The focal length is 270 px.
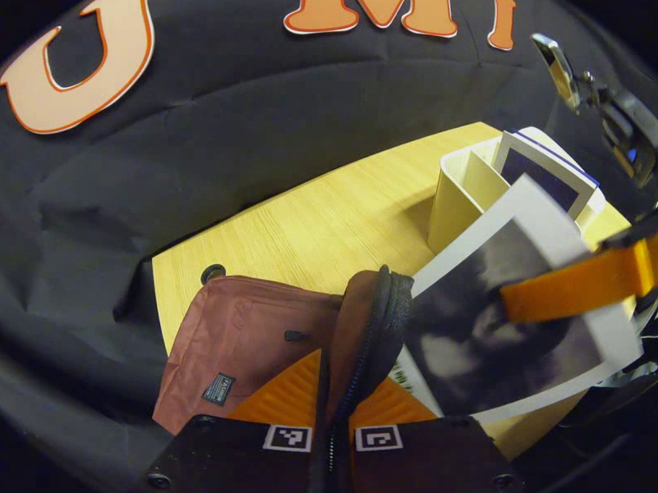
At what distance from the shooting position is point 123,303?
40.0 centimetres

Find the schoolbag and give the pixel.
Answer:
[248, 344]

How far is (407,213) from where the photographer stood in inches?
20.22

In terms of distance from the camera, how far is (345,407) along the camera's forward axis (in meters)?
0.087

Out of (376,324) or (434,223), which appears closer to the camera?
(376,324)

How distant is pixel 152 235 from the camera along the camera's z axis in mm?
439

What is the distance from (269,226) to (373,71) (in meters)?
0.398

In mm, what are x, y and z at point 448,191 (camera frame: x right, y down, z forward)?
(169, -88, 336)

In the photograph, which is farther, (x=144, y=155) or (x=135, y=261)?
(x=135, y=261)

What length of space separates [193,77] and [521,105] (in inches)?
43.25

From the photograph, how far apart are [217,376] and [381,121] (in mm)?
607

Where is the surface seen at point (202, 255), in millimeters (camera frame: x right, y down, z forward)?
(-254, 20, 484)

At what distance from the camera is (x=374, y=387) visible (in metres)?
0.100

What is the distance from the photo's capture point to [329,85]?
36.4 centimetres

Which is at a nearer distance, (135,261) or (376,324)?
(376,324)

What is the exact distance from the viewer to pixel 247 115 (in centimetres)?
34.4

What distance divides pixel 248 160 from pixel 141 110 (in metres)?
0.217

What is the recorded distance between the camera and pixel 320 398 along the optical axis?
91mm
